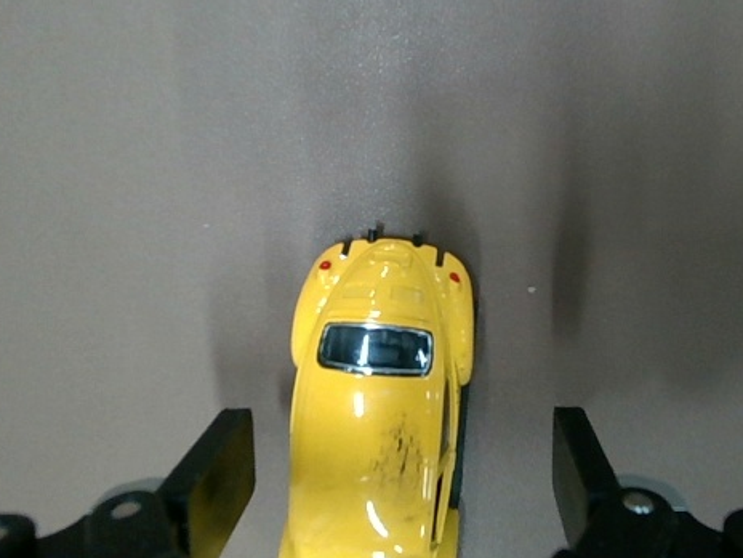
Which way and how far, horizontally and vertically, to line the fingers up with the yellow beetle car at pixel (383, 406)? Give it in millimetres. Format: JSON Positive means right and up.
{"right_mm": -2, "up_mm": 19}
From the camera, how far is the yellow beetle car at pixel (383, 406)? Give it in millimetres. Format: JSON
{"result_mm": 134}
